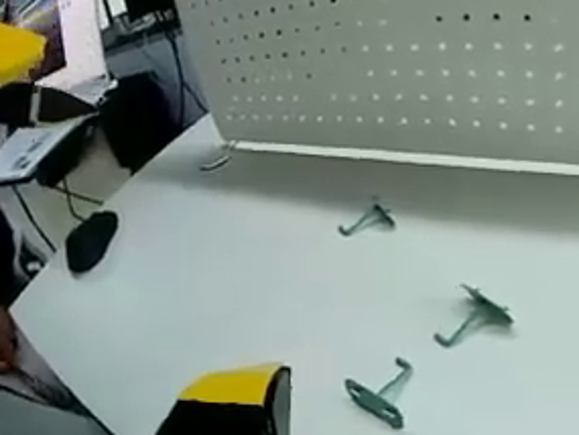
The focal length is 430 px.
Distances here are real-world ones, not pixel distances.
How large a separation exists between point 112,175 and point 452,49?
2926mm

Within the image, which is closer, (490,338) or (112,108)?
(490,338)

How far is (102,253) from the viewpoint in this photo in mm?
506

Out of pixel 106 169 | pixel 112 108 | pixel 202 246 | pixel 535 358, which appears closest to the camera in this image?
pixel 535 358

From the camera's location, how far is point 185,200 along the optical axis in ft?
1.77

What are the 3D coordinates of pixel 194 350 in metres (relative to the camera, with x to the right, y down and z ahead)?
(-0.086, 0.108, 0.342)

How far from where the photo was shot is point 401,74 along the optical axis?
0.38 meters

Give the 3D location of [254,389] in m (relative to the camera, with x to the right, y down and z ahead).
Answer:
(-0.011, 0.043, 0.104)

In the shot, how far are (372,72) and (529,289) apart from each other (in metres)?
0.25

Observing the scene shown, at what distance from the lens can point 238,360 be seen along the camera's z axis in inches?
12.51

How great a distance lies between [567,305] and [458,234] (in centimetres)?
11.4

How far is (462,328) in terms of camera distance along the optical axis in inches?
10.23

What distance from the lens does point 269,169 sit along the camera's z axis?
0.52 m

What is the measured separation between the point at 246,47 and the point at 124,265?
28.3 centimetres

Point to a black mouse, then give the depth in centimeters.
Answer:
(92, 240), 51.3 centimeters

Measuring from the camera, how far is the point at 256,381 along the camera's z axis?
107mm

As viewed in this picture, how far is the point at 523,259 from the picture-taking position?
0.939 feet

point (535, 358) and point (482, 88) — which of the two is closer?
point (535, 358)
